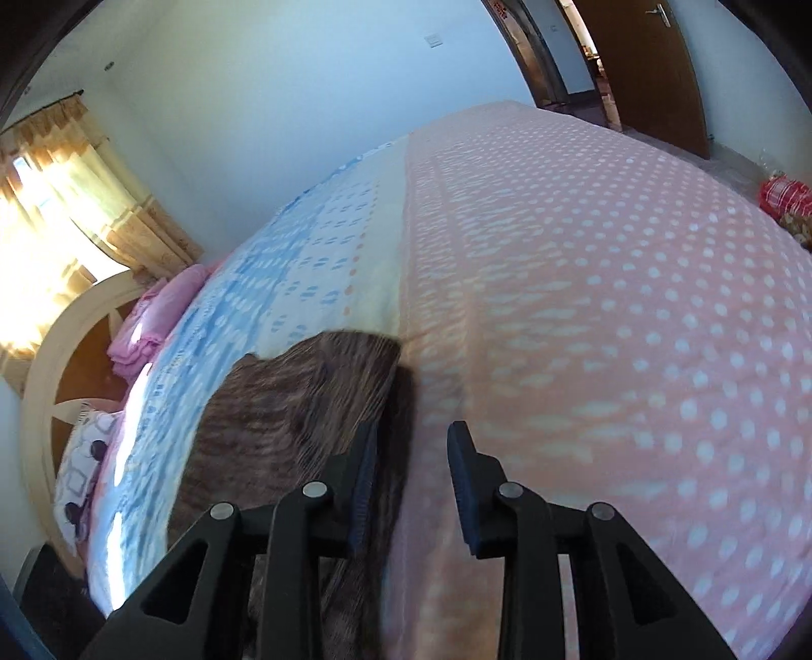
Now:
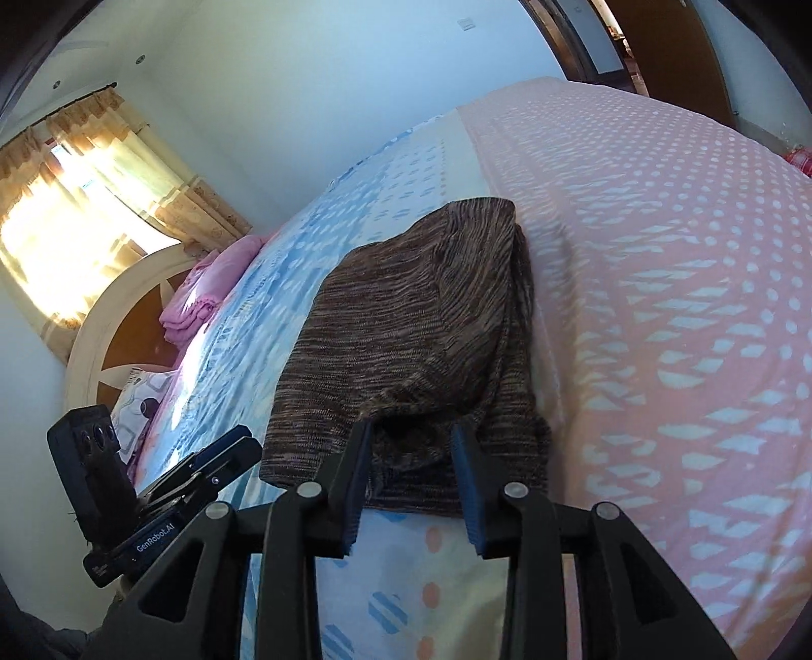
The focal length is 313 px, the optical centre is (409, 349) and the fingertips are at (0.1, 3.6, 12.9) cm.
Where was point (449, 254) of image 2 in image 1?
[309, 420]
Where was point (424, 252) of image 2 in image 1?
[289, 403]
